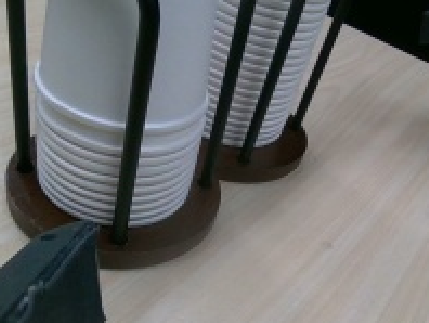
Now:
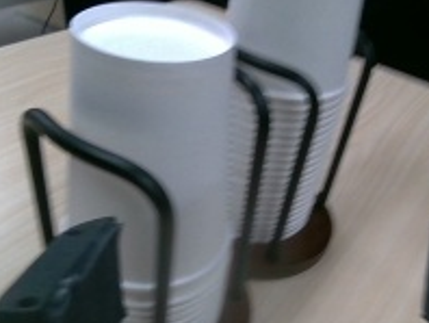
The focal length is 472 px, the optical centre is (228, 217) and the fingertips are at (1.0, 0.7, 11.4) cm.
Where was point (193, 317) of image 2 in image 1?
[164, 178]
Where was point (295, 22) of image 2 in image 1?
out of view
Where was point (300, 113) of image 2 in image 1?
[286, 0]
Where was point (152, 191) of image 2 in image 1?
out of view
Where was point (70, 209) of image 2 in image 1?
[43, 52]
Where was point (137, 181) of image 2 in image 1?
out of view
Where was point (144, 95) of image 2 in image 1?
out of view
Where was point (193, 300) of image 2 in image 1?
[167, 155]
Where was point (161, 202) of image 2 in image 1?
[149, 3]
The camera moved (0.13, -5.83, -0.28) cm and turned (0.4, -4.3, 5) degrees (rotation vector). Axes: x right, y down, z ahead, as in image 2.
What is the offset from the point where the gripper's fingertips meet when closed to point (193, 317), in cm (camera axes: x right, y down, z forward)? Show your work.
Same point in image 1: (164, 178)
Lens distortion: small
With the camera's turn undone = (164, 178) rotated by (-0.4, 4.3, -5) degrees = (197, 186)
Parallax in y = 186 - 317 = -131 px
Pixels from centre = 186 - 217 = -31 px
Depth = (focal length * move down - pixels from centre * move ahead) / parallax = (472 * (-5.83) - (-31) * (-0.28)) / (-131) = (-2751.76 - 8.68) / (-131) = -2760.44 / (-131) = 21.1 cm
Right of the camera = (x - centre x) * depth / focal length = (193 - 228) * 21.1 / 472 = -1.6 cm
Down from the camera = (y - centre y) * depth / focal length = (317 - 217) * 21.1 / 472 = 4.5 cm
Offset = (right, down, depth) - fingertips = (-1.6, 4.5, 21.1) - (1.0, 0.7, 11.4) = (-2.6, 3.8, 9.7) cm
If I closed now, would that point be between the fingertips? no
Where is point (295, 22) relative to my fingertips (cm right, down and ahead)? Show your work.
Same point in image 1: out of view, so can't triangulate
Depth by eye ≈ 21.1 cm
Right of the camera = (x - centre x) * depth / focal length = (295 - 228) * 21.1 / 472 = 3.0 cm
Down from the camera = (y - centre y) * depth / focal length = (22 - 217) * 21.1 / 472 = -8.7 cm
Offset = (right, down, depth) - fingertips = (3.0, -8.7, 21.1) - (1.0, 0.7, 11.4) = (2.0, -9.4, 9.7) cm
If I closed now, would that point be between the fingertips? no
